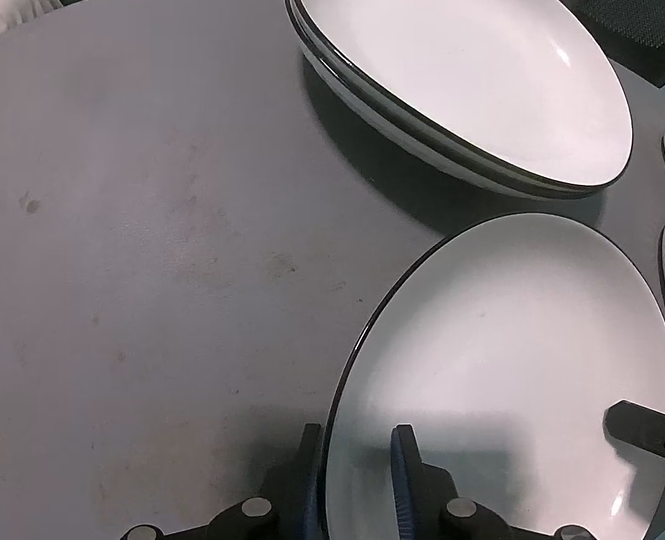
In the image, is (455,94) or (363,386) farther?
(455,94)

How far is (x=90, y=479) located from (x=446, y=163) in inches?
6.15

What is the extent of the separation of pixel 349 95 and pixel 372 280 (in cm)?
6.2

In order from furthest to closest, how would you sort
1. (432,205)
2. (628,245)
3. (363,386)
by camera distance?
1. (628,245)
2. (432,205)
3. (363,386)

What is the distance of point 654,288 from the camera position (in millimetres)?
165

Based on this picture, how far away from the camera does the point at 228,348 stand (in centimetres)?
11.4

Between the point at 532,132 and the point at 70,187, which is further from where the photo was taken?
the point at 532,132

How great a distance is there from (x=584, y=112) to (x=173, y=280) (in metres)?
0.196

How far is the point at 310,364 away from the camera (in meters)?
0.118

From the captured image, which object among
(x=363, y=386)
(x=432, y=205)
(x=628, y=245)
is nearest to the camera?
(x=363, y=386)

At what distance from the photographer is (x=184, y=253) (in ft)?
0.387

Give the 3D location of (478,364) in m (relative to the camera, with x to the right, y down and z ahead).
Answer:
(0.050, 0.032, 0.121)

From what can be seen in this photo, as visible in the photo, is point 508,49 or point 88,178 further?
point 508,49

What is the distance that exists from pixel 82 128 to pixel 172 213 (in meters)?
0.060

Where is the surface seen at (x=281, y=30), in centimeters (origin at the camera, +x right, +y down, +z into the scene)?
(-2.5, -11.2, 14.9)

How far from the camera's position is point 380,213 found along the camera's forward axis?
0.443 feet

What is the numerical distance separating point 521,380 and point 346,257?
0.255ft

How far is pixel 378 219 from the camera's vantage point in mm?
134

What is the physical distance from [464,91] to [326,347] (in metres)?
0.121

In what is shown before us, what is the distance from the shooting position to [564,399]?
0.407 feet

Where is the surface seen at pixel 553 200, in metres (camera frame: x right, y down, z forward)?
(0.102, -0.037, 0.156)

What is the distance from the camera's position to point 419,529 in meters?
0.063

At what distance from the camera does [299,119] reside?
0.139 metres
